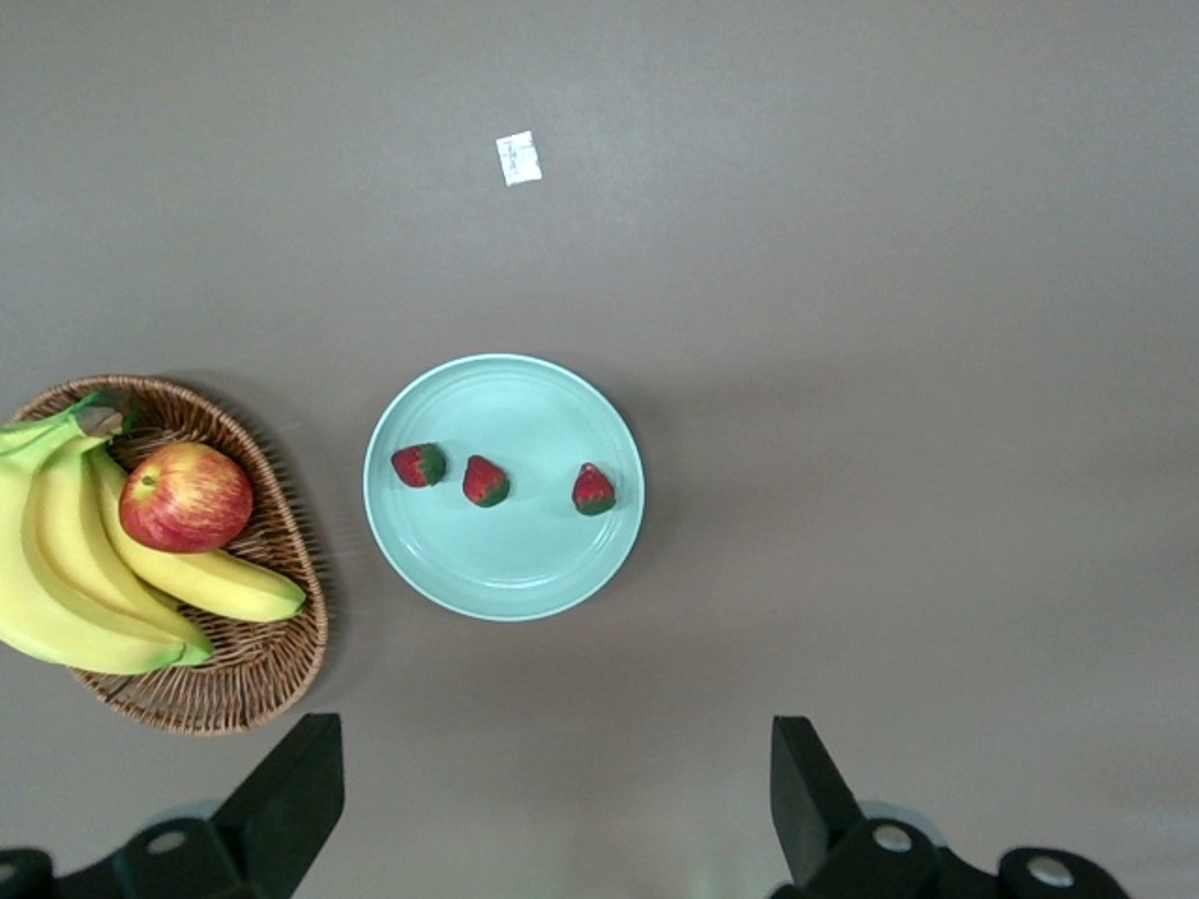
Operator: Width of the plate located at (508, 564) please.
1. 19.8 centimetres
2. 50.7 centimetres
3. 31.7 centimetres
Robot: 1
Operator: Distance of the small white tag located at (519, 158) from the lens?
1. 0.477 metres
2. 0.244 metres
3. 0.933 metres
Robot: 1
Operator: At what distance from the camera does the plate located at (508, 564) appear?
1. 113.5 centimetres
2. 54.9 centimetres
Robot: 2
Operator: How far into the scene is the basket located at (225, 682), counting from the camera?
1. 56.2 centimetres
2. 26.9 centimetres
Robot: 1
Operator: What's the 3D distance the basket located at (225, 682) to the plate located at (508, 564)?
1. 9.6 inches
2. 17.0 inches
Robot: 1
